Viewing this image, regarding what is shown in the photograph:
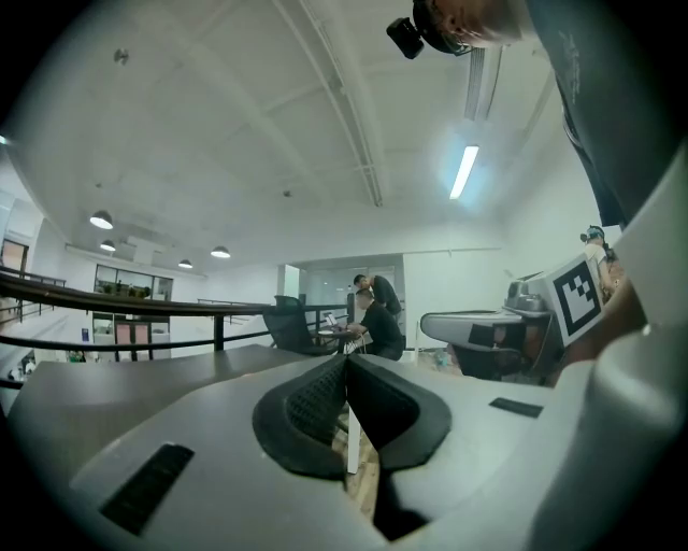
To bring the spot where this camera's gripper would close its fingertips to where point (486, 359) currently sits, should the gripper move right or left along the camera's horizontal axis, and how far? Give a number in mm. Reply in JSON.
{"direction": "right", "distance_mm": 136}

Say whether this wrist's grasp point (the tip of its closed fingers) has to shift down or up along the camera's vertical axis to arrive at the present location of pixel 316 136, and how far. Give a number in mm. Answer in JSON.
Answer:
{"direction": "up", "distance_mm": 2258}

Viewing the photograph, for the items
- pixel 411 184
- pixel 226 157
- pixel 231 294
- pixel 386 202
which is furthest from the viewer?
pixel 231 294

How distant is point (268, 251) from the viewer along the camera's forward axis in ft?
14.67

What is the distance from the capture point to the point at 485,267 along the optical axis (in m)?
2.93

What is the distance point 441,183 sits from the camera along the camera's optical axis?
2.91m

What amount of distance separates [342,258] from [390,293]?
195.1 cm

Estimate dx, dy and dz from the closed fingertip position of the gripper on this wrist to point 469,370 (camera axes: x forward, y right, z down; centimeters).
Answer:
(3.4, 13.5, 5.8)

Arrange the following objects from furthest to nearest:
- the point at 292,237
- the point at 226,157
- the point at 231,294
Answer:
the point at 231,294 > the point at 292,237 > the point at 226,157

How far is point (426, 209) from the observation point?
3460 mm

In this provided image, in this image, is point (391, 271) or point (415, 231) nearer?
point (415, 231)

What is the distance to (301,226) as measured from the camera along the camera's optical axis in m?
4.27

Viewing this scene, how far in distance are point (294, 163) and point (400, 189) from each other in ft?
7.64

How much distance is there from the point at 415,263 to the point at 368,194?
194.4 centimetres

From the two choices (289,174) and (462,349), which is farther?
(289,174)

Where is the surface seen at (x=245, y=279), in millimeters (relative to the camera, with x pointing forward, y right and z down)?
(4818, -3240, 162)

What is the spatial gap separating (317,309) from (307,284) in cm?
351.4

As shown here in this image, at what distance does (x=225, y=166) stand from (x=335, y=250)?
3029 mm

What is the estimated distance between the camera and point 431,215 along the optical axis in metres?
3.41

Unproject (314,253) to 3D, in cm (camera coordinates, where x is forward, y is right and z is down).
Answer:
(405.4, -77.5, -53.1)

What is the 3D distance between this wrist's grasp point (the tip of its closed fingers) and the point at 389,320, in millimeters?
1720

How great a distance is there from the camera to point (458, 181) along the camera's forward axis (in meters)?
2.04

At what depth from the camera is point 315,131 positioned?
79.70 inches

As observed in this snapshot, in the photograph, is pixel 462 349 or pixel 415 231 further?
pixel 415 231

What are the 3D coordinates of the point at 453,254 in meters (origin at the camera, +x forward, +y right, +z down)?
(3.183, 2.382, -0.437)

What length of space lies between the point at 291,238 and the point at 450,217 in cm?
407.0

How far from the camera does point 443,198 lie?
3.39 metres
